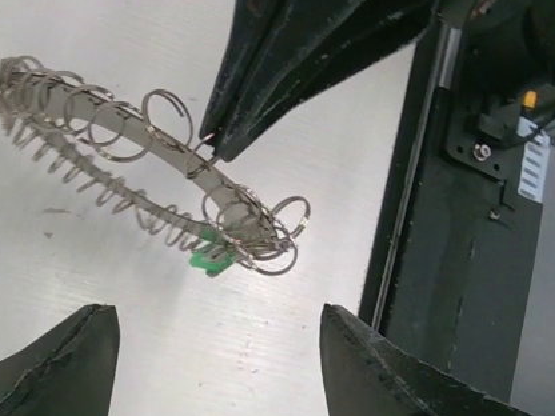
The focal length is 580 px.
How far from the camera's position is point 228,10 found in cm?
44.6

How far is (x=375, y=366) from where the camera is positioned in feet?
0.33

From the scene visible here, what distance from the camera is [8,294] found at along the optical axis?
0.34 m

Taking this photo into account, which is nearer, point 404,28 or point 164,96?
point 404,28

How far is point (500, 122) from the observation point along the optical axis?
527mm

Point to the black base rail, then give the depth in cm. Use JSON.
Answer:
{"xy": [450, 188], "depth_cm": 50.3}

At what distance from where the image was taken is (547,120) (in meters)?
0.55

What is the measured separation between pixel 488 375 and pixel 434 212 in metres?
0.14

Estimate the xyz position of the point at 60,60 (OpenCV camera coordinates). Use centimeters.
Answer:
(-14.7, -10.0, 38.6)

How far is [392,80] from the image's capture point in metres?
0.50

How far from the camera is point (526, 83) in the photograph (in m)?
0.50

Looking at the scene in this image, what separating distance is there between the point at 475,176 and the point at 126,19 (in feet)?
1.03

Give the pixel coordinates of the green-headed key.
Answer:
[214,258]

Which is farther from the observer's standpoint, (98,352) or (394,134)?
(394,134)

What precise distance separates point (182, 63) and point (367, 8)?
27.4cm

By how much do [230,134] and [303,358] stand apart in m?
0.27

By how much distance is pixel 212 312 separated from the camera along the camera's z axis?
39.7 cm

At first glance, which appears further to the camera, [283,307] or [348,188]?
[348,188]

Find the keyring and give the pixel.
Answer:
[118, 147]

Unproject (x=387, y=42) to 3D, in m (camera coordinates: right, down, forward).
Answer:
(0.034, -0.052, 0.191)
